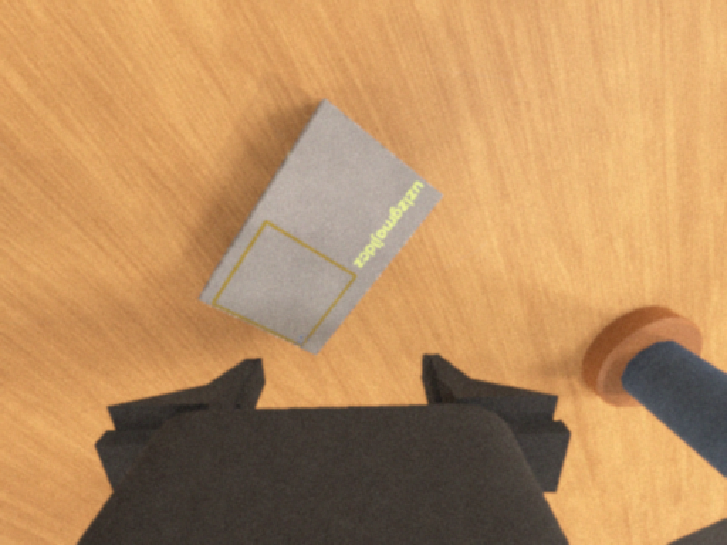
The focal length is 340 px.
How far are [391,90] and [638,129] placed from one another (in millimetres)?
154

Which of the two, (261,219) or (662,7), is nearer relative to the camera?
(261,219)

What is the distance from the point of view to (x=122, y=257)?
188 mm

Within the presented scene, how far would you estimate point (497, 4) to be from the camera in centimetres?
16.5

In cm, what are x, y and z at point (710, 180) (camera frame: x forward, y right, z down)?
(22.7, 23.2, -6.1)

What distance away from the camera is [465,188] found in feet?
0.66

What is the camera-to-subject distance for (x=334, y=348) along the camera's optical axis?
236mm

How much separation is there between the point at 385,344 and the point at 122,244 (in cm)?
17.0

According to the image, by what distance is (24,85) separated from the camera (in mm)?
150

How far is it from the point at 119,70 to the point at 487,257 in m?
0.22

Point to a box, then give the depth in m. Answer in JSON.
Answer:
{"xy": [320, 233], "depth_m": 0.160}

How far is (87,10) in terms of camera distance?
0.14 meters

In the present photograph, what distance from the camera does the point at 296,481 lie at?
70 millimetres

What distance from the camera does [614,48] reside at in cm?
18.2

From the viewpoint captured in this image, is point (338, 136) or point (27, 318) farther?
point (27, 318)

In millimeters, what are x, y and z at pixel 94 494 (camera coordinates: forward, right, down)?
(258, -204, 169)

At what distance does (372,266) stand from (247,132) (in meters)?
0.09
